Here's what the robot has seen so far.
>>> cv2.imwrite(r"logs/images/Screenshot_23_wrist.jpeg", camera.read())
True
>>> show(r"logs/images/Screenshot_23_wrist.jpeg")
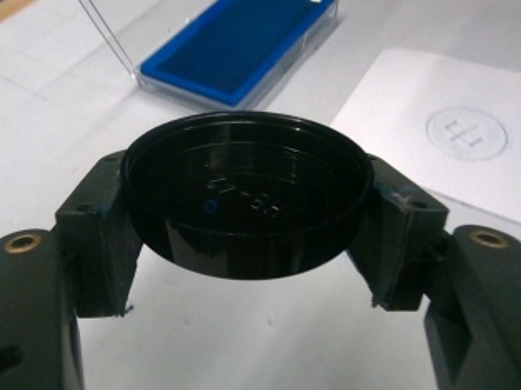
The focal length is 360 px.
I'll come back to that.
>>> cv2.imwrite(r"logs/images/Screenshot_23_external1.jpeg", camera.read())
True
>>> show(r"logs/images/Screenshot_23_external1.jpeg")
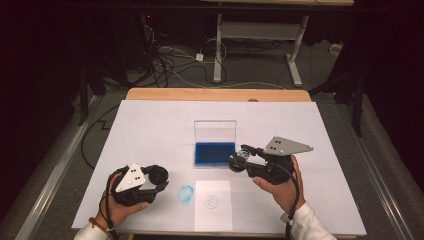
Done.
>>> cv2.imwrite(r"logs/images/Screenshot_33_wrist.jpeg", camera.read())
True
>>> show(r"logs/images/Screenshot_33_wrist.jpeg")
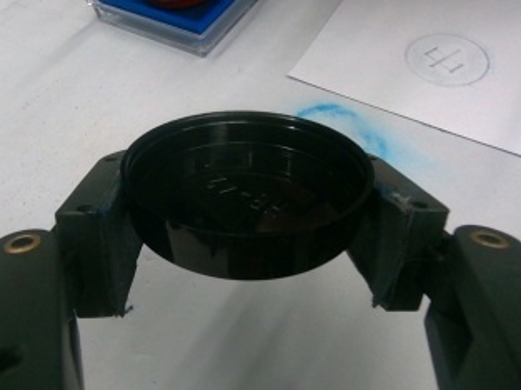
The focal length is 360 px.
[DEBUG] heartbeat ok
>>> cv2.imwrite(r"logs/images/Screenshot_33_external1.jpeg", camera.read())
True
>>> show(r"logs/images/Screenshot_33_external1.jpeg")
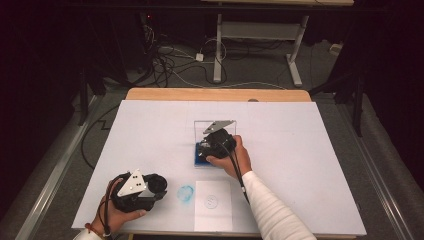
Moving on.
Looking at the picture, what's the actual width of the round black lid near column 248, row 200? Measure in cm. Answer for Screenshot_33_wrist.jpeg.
5.8 centimetres
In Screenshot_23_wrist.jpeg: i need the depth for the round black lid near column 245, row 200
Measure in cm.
Approximately 9.6 centimetres.
